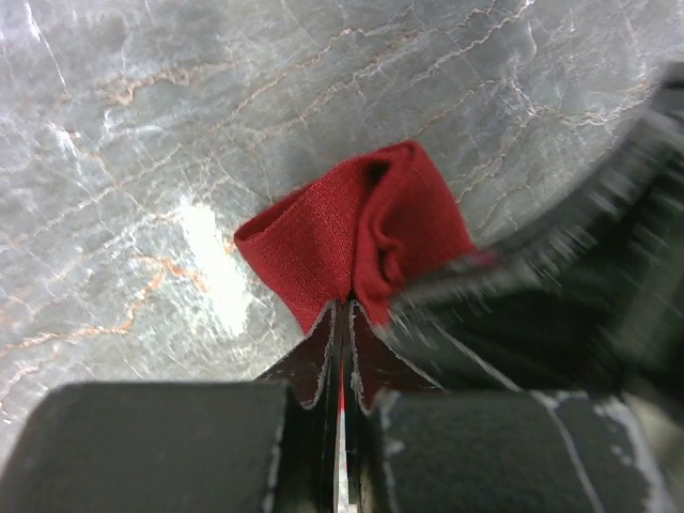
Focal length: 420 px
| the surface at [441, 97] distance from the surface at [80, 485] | 178 mm |
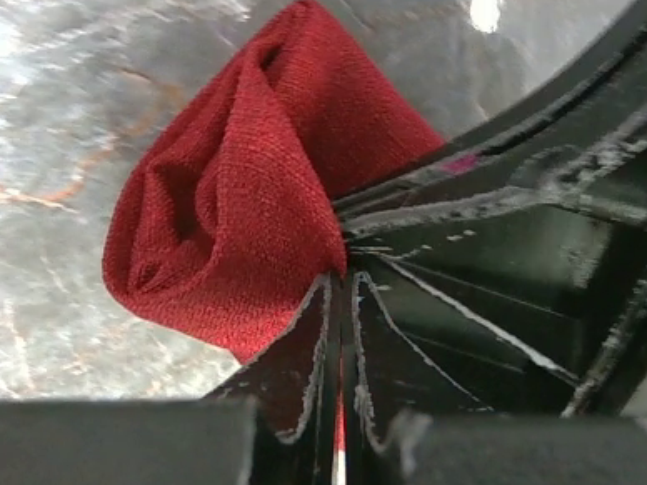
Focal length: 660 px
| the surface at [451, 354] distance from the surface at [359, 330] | 47 mm |
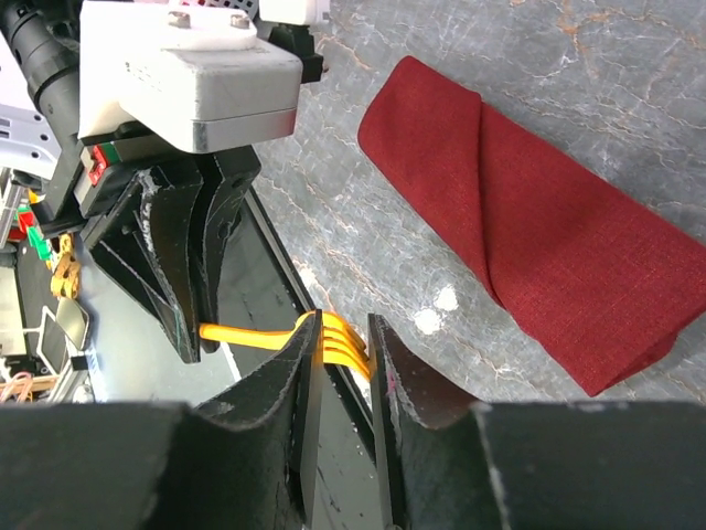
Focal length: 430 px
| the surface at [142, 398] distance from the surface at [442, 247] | 529 mm |
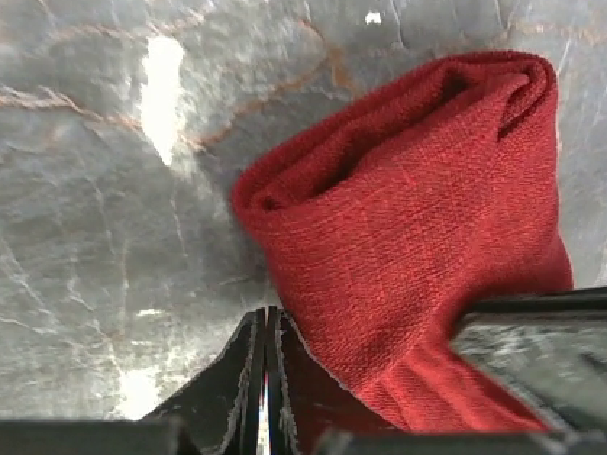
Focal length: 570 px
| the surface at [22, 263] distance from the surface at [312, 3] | 85 mm |
